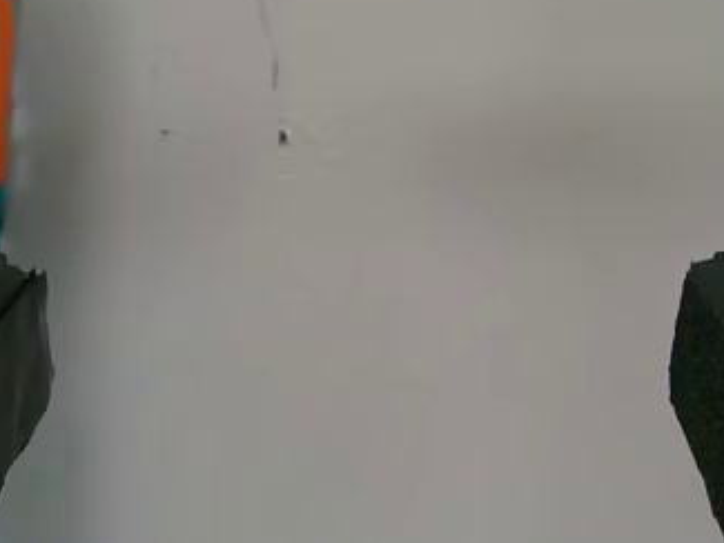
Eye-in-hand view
(1) In this picture, how far from the camera is the surface at (x=480, y=346)? (Unit: centimeters) A rough figure will do.
Solution: 40 cm
(2) How far is the surface at (x=174, y=277) from me, looking through this camera? (Unit: centimeters) A rough figure will do.
Solution: 40 cm
(3) how far away is the surface at (x=168, y=317) from the surface at (x=179, y=172)
(Unit: centimeters) A rough figure will do.
Solution: 7 cm
(4) Give me the direct distance from the surface at (x=174, y=277) to the surface at (x=562, y=337). (Unit: centimeters) A rough figure will do.
Solution: 18 cm
